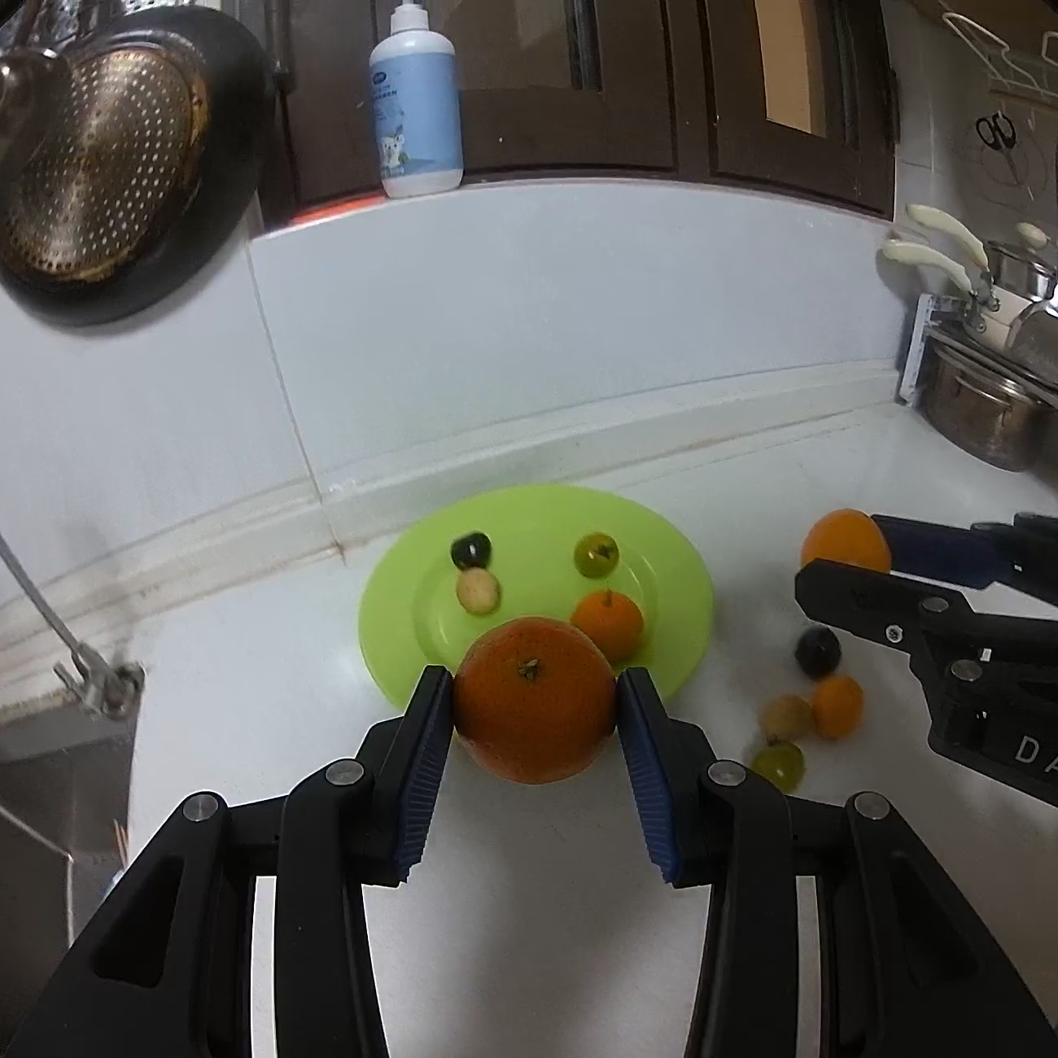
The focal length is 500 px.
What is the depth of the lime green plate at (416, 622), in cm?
31.3
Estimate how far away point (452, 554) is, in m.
0.33
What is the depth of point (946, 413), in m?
0.45
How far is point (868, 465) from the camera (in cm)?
42.3
